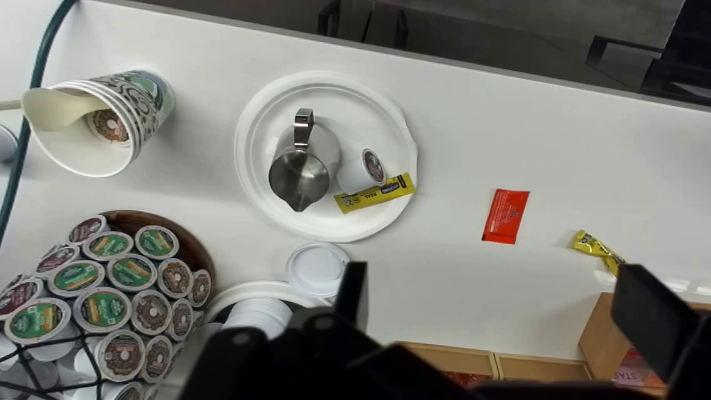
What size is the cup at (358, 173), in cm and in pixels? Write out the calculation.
Actual size ~ 5.7 cm
Edges: (338, 184), (380, 163)
Apparent size = sqrt((380 - 338)**2 + (184 - 163)**2) = 47 px
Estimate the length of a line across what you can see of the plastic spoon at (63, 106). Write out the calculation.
Actual size ~ 3.2 cm
Edges: (60, 128), (66, 92)
Apparent size = sqrt((66 - 60)**2 + (128 - 92)**2) = 36 px
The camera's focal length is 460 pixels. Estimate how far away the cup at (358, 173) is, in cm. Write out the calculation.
Depth = focal length * actual size / apparent size = 460 * 5.7 / 47 = 55.8 cm
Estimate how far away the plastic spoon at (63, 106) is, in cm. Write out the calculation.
Depth = focal length * actual size / apparent size = 460 * 3.2 / 36 = 40.9 cm
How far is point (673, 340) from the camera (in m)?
0.13
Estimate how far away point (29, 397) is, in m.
0.49
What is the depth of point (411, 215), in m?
0.63
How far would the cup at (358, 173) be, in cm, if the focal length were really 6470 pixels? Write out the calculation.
Depth = focal length * actual size / apparent size = 6470 * 5.7 / 47 = 784.7 cm
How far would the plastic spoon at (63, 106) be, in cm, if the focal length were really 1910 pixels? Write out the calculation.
Depth = focal length * actual size / apparent size = 1910 * 3.2 / 36 = 169.8 cm
